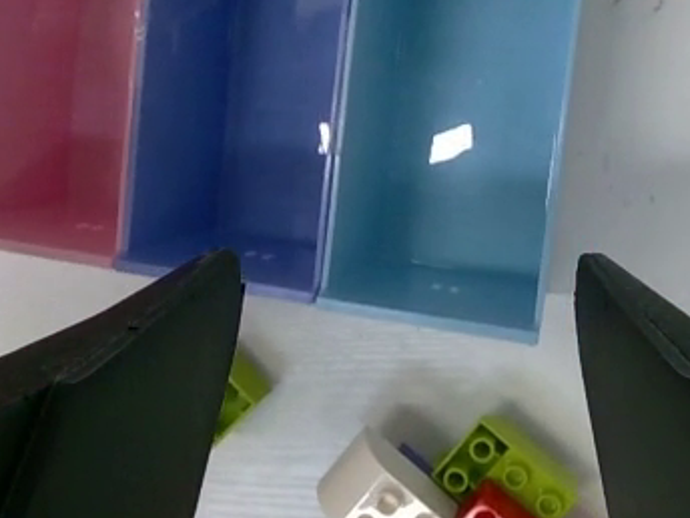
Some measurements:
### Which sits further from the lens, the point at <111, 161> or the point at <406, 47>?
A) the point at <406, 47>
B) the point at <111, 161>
B

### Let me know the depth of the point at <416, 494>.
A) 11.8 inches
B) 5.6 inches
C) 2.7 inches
A

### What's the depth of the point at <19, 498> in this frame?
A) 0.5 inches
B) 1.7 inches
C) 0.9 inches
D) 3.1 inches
D

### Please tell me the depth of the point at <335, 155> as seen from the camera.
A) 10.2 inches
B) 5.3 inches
A

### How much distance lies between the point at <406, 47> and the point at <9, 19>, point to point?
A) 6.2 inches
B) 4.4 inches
A

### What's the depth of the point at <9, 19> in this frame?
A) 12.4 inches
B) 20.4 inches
A

